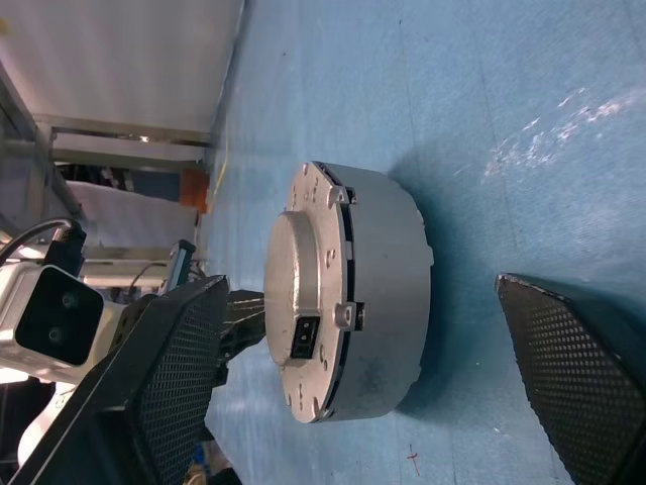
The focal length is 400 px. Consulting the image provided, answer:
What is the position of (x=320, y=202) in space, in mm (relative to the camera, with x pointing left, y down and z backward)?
(-1, -13, -128)

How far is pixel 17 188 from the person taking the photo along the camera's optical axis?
0.85 metres

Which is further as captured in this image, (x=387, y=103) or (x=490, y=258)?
(x=387, y=103)

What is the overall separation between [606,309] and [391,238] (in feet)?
0.19

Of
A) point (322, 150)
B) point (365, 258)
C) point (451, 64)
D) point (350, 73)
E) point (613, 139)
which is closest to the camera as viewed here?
point (613, 139)

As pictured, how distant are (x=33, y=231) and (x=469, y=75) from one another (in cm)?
24.1

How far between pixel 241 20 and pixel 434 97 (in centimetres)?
56.8

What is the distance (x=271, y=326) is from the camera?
154mm

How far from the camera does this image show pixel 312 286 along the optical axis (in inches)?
4.90

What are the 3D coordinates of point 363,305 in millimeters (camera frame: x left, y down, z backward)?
(-13, 18, -114)

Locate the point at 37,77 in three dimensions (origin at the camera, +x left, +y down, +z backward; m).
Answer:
(0.547, -0.327, -0.769)

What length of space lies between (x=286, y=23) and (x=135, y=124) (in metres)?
0.67

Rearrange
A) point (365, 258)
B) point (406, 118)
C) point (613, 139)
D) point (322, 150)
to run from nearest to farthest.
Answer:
point (613, 139)
point (365, 258)
point (406, 118)
point (322, 150)

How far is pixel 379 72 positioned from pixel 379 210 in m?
0.10

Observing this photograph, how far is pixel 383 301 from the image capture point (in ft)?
0.38

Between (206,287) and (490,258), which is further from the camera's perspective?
(490,258)

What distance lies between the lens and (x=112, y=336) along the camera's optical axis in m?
0.22

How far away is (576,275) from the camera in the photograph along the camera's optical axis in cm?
9.5

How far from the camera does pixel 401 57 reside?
0.17 metres

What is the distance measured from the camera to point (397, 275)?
0.12 m

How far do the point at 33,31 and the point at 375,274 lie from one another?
0.81m

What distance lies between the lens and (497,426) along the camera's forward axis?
11.0cm
